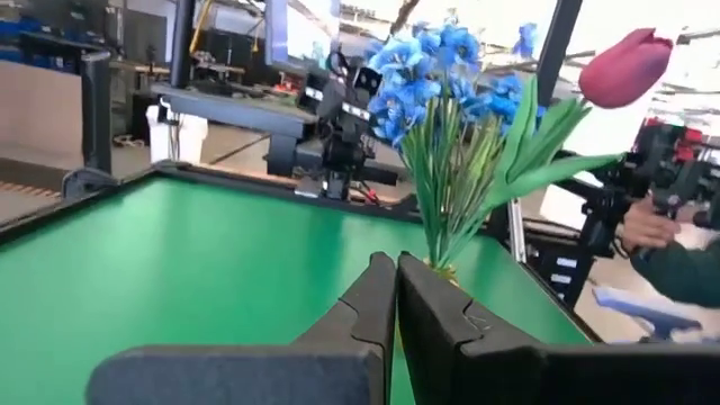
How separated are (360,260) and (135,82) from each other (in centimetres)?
482.4

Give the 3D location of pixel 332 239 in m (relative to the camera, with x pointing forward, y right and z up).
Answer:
(0.614, -0.052, -0.056)

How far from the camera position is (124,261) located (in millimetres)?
432

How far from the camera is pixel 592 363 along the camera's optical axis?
3.5cm

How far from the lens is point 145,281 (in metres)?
0.403

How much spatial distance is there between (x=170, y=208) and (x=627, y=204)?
91.2cm

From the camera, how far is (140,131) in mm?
4279

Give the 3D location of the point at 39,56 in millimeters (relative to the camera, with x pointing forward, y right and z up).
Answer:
(3330, -2982, 1376)

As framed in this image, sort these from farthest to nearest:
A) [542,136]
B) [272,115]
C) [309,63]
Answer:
[309,63] → [272,115] → [542,136]

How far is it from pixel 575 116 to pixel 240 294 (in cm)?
37.0

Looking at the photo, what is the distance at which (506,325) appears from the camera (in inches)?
2.53

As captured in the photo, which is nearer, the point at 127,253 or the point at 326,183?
the point at 127,253

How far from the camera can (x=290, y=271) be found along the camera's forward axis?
1.594 ft

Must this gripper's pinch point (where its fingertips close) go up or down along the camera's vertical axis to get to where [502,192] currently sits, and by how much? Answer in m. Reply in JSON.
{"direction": "up", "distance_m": 0.029}

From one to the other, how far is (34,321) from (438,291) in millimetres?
398

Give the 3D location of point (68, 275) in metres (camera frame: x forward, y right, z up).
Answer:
(0.386, -0.316, -0.074)

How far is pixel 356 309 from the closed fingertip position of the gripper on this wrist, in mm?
41

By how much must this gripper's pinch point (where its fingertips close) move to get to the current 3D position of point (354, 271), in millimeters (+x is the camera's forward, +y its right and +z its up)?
(411, -22, -75)

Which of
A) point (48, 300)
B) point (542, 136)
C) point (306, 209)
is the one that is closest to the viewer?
point (542, 136)

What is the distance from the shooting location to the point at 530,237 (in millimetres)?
820

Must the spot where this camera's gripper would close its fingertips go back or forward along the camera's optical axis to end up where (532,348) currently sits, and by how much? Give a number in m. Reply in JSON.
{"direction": "back", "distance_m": 0.073}

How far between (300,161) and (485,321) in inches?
39.47

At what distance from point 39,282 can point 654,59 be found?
537mm

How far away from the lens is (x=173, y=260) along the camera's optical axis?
45.7cm

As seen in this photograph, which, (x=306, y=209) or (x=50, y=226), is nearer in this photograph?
(x=50, y=226)

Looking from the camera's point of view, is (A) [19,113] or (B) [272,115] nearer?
(B) [272,115]

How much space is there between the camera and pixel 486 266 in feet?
2.096
